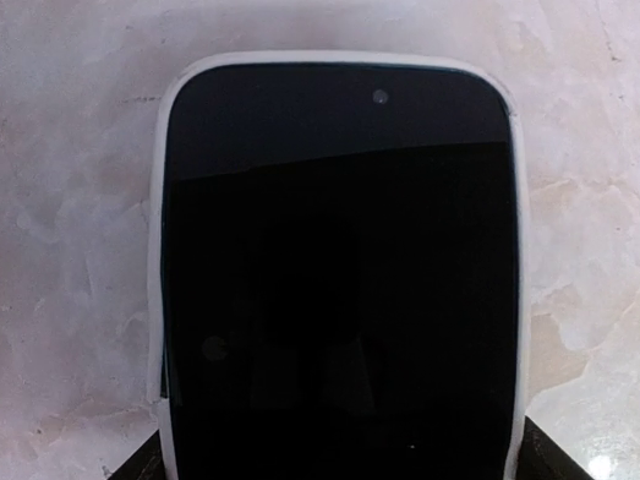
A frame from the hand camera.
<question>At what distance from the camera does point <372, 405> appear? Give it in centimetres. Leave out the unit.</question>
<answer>7.9</answer>
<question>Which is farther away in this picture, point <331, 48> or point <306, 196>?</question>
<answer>point <331, 48></answer>
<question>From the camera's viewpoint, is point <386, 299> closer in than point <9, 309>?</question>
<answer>Yes.</answer>
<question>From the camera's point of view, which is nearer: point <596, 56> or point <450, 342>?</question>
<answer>point <450, 342></answer>
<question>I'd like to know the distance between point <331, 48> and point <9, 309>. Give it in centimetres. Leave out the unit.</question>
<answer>13.6</answer>
